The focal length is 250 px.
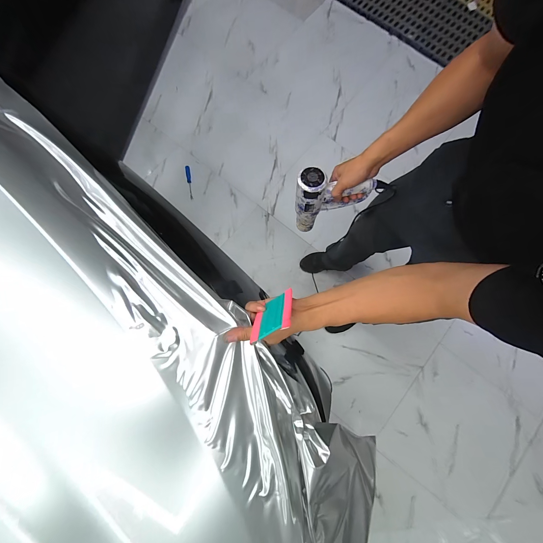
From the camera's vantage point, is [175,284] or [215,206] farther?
[215,206]

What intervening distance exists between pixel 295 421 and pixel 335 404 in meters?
0.936

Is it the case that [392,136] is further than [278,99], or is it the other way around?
[278,99]

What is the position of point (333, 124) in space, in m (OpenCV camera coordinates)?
(0.388, -0.905, 1.573)

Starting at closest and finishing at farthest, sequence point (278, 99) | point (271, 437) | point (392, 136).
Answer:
point (271, 437), point (392, 136), point (278, 99)

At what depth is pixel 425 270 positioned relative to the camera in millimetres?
399

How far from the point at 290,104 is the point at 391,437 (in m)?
1.949

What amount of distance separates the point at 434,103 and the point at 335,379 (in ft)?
3.850

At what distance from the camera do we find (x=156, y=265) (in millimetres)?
445

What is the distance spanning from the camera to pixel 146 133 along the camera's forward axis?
141.1 centimetres

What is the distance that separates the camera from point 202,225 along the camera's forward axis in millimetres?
1381

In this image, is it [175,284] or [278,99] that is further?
[278,99]

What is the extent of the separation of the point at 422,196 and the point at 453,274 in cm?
28.0

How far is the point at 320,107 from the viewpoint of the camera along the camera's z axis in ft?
5.199

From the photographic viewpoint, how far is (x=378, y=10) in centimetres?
182.3

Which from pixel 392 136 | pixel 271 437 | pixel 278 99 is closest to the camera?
pixel 271 437

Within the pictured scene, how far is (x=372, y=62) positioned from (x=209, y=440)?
7.216 feet

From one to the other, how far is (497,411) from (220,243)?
165.2 cm

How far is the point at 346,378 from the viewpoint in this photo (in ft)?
4.114

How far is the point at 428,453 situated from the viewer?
1.170 m

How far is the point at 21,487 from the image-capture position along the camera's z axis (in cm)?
118.3

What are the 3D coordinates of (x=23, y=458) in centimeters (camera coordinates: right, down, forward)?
(-120.4, 91.3, 125.5)

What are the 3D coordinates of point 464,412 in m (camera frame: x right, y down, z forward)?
(0.970, 0.708, 1.232)
